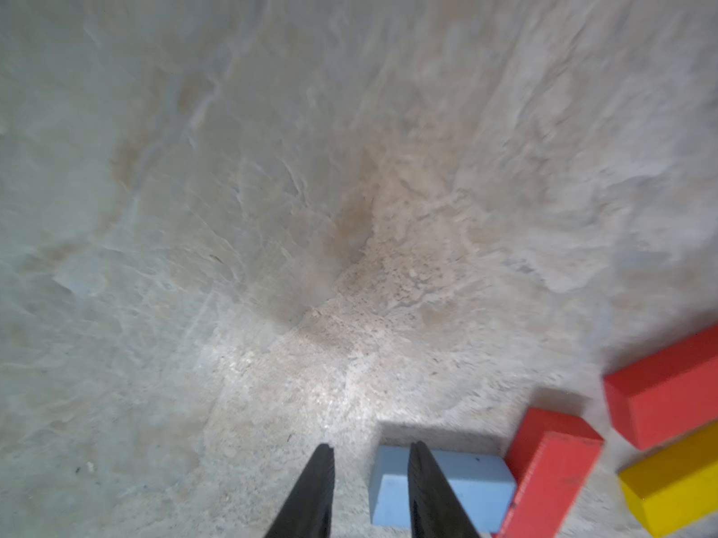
The range from the camera to the spot at 339,284 is eleven centimetres.
The spot at 414,422 appears at a camera distance of thirteen centimetres.
The vector from the spot at 301,234 to the spot at 378,150 has a length of four centimetres.
Measured in 3D, the distance from the spot at 339,284 to the spot at 549,178 is eight centimetres.
Relative to the camera, the spot at 301,234 sits at a depth of eleven centimetres.
The vector from the spot at 295,261 to the spot at 414,422 has a length of eight centimetres.
The camera sees the spot at 549,178 at a depth of ten centimetres.
